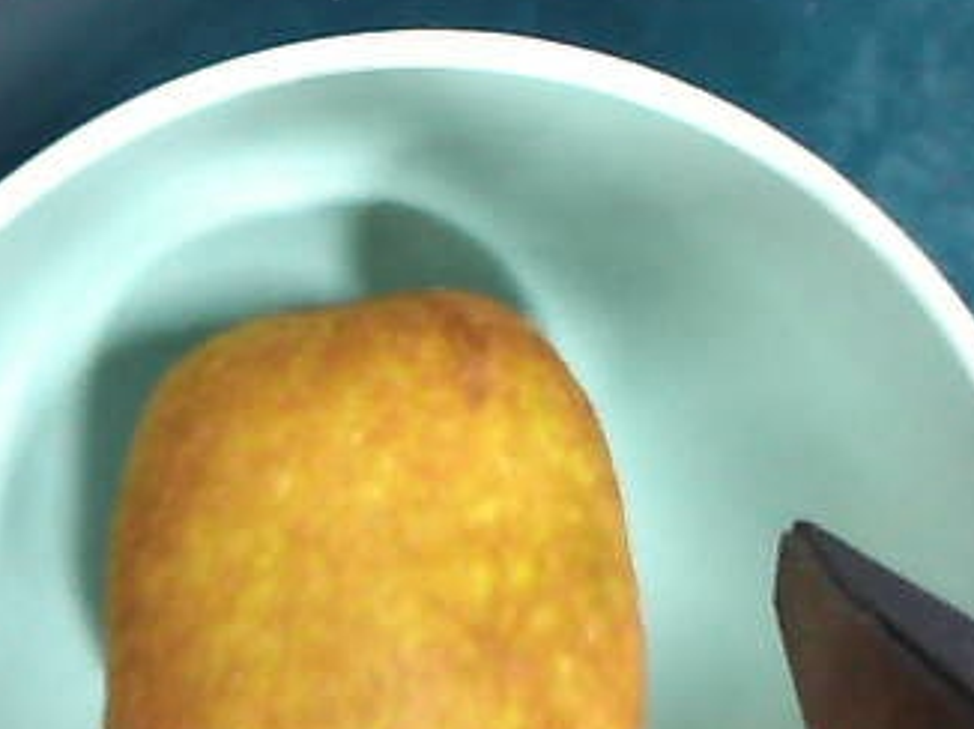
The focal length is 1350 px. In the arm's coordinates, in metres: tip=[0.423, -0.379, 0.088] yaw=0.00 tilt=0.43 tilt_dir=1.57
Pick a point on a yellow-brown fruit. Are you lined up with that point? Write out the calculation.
Yellow-brown fruit: at (374, 616)
Where the gripper would land: (359, 556)
Error right in the image ~ 0.002 m
Error up in the image ~ -0.006 m
Image right, in the arm's axes = (cos(yaw), sin(yaw)) = (cos(0.00), sin(0.00)) = (1.000, 0.000)
Image up, in the arm's axes = (-sin(yaw), cos(yaw)) = (0.000, 1.000)
Move = error right * image right + error up * image up = 0.002 * (1.000, 0.000) + (-0.006) * (0.000, 1.000) = (0.002, -0.006) m
Goal = tip + move = (0.423, -0.379) + (0.002, -0.006) = (0.425, -0.385) m
Distance to move = sqrt(0.002**2 + (-0.006)**2) = 0.006 m
Lined up (within 0.02 m)? 0.006 < 0.02, so yes
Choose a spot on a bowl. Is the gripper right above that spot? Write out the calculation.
Bowl: at (778, 303)
Where the gripper would land: (359, 556)
Error right in the image ~ 0.046 m
Error up in the image ~ 0.025 m
Image right, in the arm's axes = (cos(yaw), sin(yaw)) = (cos(0.00), sin(0.00)) = (1.000, 0.000)
Image up, in the arm's axes = (-sin(yaw), cos(yaw)) = (0.000, 1.000)
Move = error right * image right + error up * image up = 0.046 * (1.000, 0.000) + 0.025 * (0.000, 1.000) = (0.046, 0.025) m
Goal = tip + move = (0.423, -0.379) + (0.046, 0.025) = (0.469, -0.354) m
Distance to move = sqrt(0.046**2 + 0.025**2) = 0.052 m
Lined up (within 0.02 m)? 0.052 >= 0.02, so no
